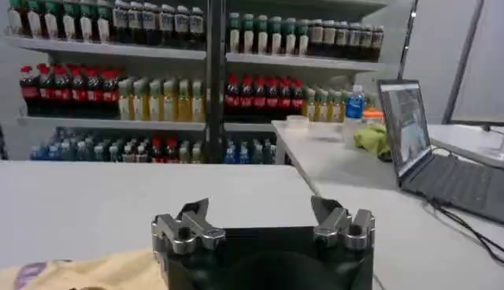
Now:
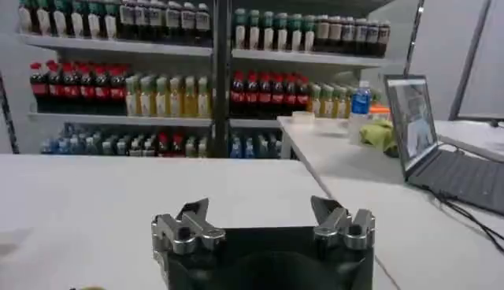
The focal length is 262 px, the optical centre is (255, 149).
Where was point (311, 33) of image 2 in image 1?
[305, 37]
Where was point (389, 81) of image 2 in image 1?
[382, 86]
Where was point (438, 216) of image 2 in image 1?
[431, 222]
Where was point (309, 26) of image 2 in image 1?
[303, 30]
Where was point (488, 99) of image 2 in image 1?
[480, 103]
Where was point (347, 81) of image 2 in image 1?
[341, 85]
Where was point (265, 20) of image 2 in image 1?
[259, 23]
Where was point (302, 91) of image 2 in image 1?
[297, 95]
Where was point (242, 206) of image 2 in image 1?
[234, 214]
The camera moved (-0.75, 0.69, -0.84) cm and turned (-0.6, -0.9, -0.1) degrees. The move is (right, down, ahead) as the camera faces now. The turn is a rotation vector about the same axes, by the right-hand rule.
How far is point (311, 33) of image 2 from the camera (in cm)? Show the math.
Match in image 1: (305, 37)
Lens distortion: small
With the camera's turn undone = (305, 37) rotated by (0.6, 0.9, 0.1) degrees = (310, 33)
Shift in x = 310 − 311 = -1 px, too small to triangulate
Depth ≈ 136.4 cm
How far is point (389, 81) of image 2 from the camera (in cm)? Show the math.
Match in image 1: (382, 86)
Lens distortion: small
With the camera's turn undone = (382, 86) rotated by (0.6, 0.9, 0.1) degrees = (388, 83)
Shift in y = 83 − 81 = 2 px, too small to triangulate
Depth ≈ 59.5 cm
